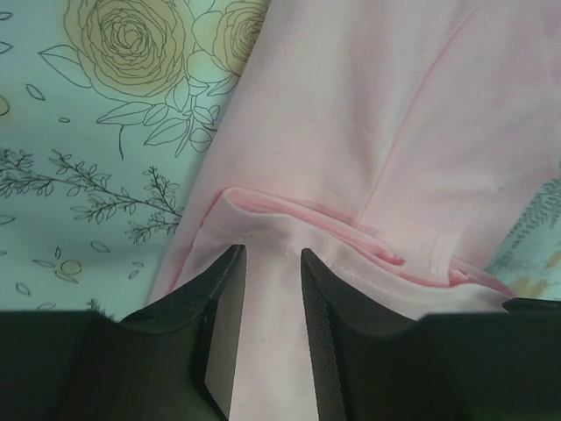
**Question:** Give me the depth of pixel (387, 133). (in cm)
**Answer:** Its depth is about 16.6 centimetres.

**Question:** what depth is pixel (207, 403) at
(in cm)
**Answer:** 7.2 centimetres, roughly.

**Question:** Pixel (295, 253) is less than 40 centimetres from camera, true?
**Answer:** Yes

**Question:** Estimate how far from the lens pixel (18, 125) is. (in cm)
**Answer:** 11.1 centimetres from the camera.

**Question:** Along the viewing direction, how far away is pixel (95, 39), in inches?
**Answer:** It's roughly 4.3 inches from the lens.

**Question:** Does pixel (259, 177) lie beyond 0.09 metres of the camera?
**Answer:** Yes

